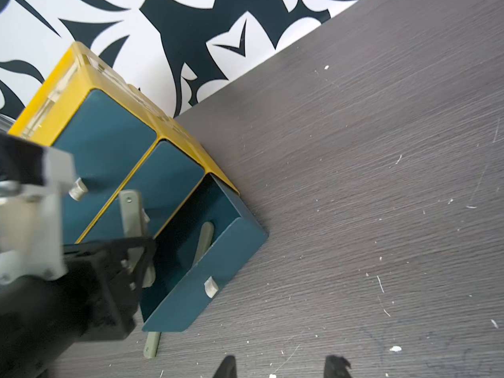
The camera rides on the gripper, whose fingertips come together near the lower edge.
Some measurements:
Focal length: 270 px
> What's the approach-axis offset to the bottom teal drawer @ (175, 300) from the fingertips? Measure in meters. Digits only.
0.195
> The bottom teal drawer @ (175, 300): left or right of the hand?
left
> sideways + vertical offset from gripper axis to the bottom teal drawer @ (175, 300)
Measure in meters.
0.145 left and 0.153 down
